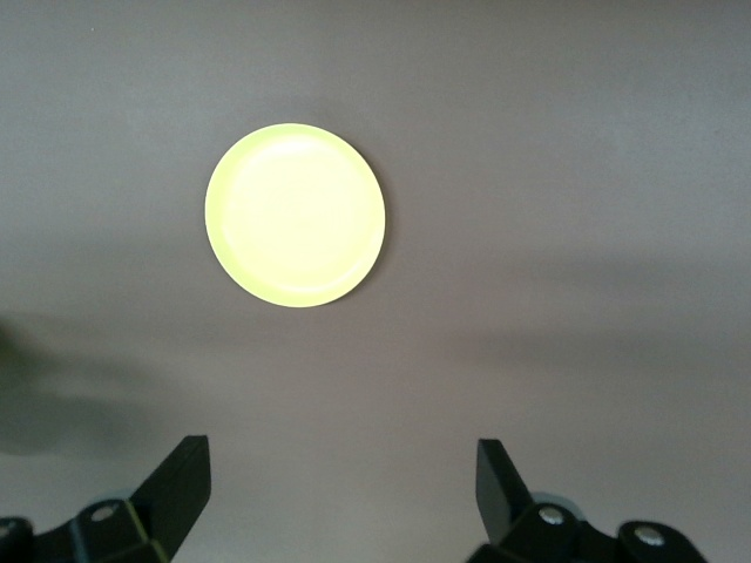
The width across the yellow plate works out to 7.3 inches.
